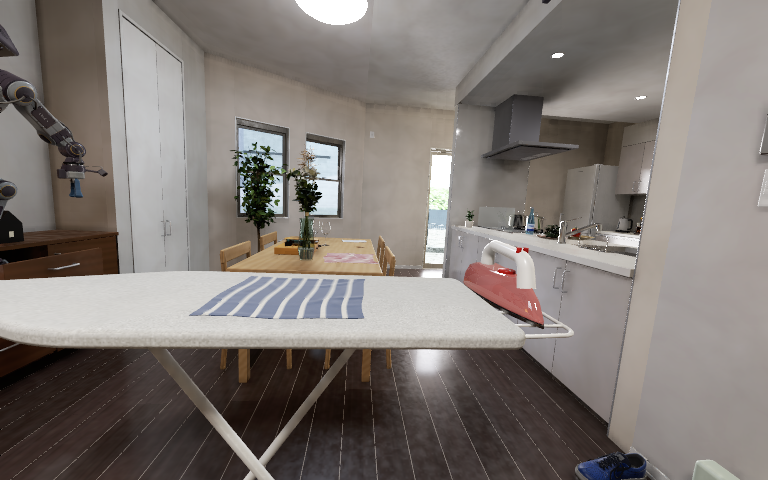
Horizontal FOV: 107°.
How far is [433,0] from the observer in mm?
2190

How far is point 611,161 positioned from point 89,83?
6.561 meters

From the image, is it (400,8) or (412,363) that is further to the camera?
(400,8)

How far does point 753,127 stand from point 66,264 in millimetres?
2925

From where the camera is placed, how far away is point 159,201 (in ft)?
8.351

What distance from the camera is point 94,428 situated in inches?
51.22

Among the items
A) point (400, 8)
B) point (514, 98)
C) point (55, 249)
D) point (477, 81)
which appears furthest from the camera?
point (514, 98)

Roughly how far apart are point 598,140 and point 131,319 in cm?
635.3

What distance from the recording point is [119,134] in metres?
2.097

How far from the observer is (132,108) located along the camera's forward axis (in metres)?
2.204

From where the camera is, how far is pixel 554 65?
2573mm

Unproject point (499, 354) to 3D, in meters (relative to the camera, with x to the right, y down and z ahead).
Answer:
(0.878, 0.870, 2.161)

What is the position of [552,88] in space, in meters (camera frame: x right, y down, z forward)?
(1.808, -1.625, 3.050)

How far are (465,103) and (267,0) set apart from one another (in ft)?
7.841

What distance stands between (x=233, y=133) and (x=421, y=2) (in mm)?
2503

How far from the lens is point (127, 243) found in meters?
2.211

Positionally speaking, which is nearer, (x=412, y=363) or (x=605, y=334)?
(x=605, y=334)

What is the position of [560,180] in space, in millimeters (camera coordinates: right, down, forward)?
(3077, -1037, 4956)

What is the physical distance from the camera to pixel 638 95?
122.51 inches

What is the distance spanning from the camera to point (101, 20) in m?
1.929

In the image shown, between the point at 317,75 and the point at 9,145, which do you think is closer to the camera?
the point at 9,145

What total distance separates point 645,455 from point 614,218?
13.958ft

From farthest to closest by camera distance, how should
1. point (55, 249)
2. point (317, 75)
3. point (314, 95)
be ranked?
point (314, 95)
point (317, 75)
point (55, 249)
